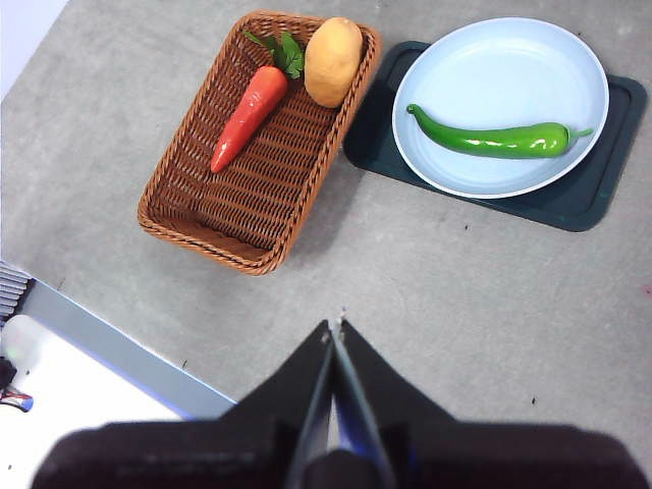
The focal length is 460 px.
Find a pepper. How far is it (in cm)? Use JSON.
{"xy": [491, 139], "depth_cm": 43.5}
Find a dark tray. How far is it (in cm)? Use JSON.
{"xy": [601, 200], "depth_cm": 41.4}
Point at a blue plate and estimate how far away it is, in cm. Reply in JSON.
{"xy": [571, 61], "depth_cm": 44.3}
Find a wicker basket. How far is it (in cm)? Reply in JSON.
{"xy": [184, 218], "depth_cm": 52.1}
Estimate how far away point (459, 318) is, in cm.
42.6
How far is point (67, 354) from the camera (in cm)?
54.7
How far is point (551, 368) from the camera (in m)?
0.39
